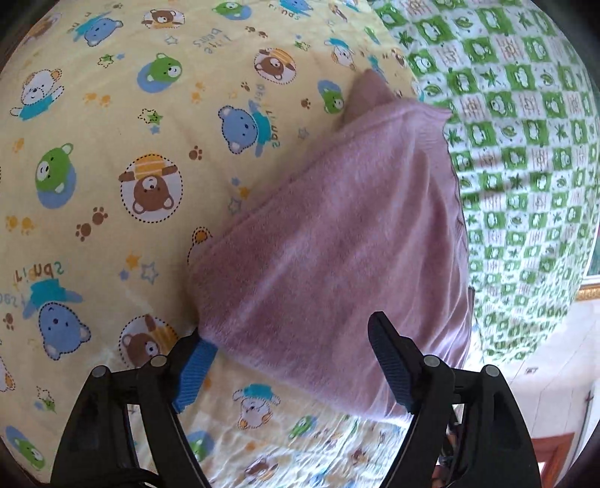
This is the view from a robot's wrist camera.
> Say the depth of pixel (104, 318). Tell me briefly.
The distance from the camera to pixel (104, 318) is 7.5 centimetres.
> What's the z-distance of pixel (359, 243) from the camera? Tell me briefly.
Pixel (359, 243) sits 16.2 centimetres from the camera.
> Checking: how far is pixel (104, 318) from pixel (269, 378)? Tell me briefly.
Straight-line distance, pixel (104, 318) to pixel (269, 378): 10.8 centimetres.
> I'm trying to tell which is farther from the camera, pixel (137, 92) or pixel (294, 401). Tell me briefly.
Of the two, pixel (137, 92) and pixel (294, 401), the farther is pixel (294, 401).
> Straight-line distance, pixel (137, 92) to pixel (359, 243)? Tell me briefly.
The direct distance between pixel (137, 92) and pixel (359, 243) works out to 17.3 centimetres.
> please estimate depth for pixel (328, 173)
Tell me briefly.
Pixel (328, 173) appears at a camera distance of 13.7 centimetres.
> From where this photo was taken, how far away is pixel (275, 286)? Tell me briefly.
The distance from the camera to pixel (275, 286) is 12.5 centimetres.
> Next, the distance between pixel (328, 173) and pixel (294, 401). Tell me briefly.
Measured in 3D, the distance from pixel (328, 173) to pixel (294, 401) is 16.6 centimetres.
